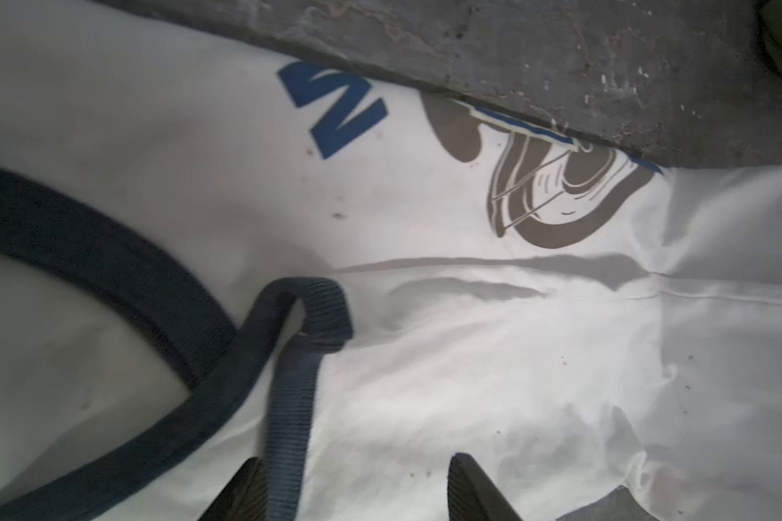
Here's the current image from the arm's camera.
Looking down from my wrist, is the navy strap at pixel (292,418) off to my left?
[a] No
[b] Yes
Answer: b
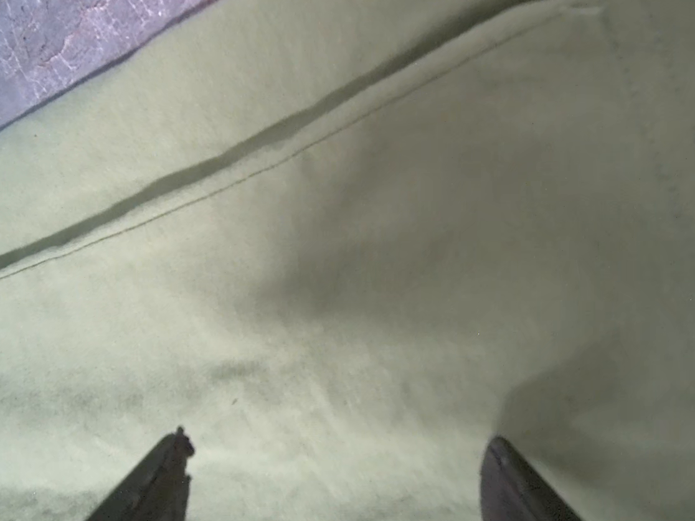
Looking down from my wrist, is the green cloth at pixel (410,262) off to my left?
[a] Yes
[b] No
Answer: b
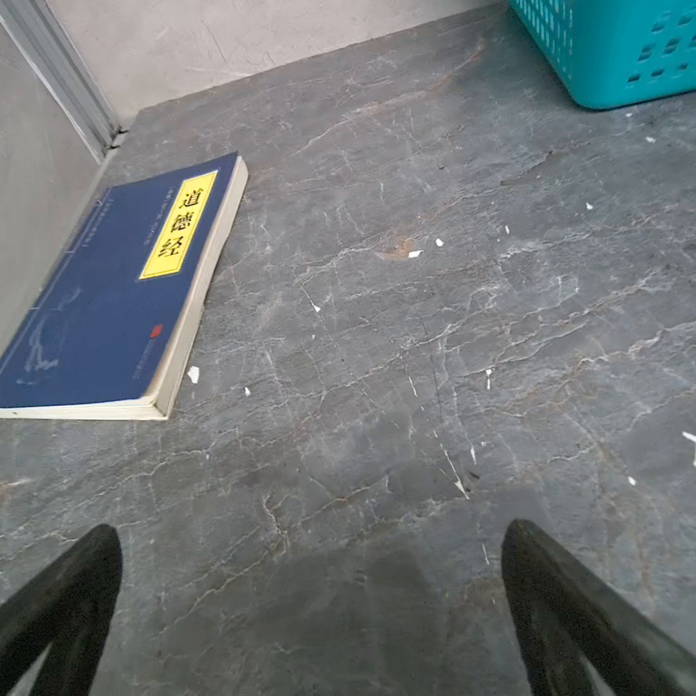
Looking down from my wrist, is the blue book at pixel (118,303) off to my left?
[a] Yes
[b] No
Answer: a
